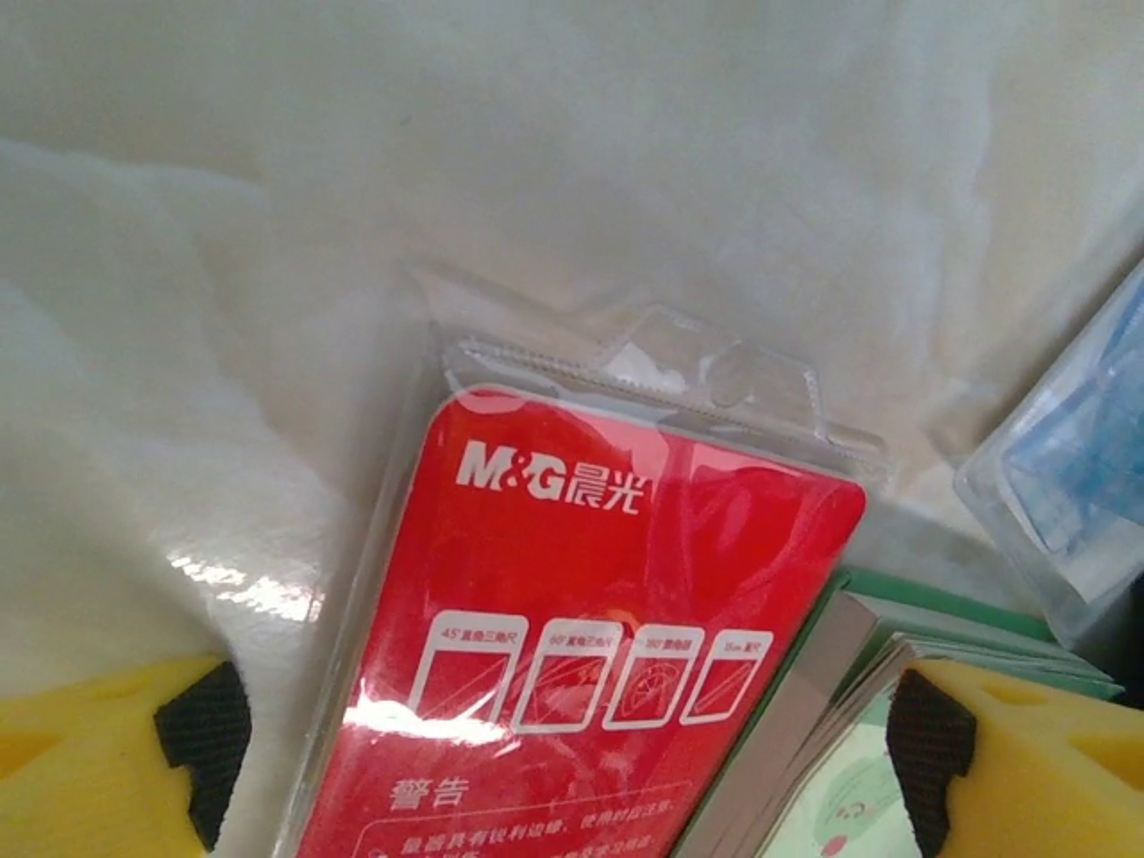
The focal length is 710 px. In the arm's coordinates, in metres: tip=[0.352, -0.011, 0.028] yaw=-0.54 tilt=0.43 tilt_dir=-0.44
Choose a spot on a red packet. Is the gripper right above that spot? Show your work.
Red packet: at (605, 580)
Spot straight below the gripper: (548, 662)
Gap right in the image ≈ 0.009 m
Gap up in the image ≈ 0.011 m
Image right, in the arm's axes = (cos(yaw), sin(yaw)) = (cos(-0.54), sin(-0.54)) = (0.858, -0.514)
Image up, in the arm's axes = (-sin(yaw), cos(yaw)) = (0.514, 0.858)
Move = gap right × image right + gap up × image up = 0.009 × (0.858, -0.514) + 0.011 × (0.514, 0.858) = (0.013, 0.005) m
Goal = tip + move = (0.352, -0.011) + (0.013, 0.005) = (0.365, -0.006) m
Distance to move = √(0.013² + 0.005²) = 0.014 m
Lined up (within 0.02 m)? 0.014 < 0.02, so yes
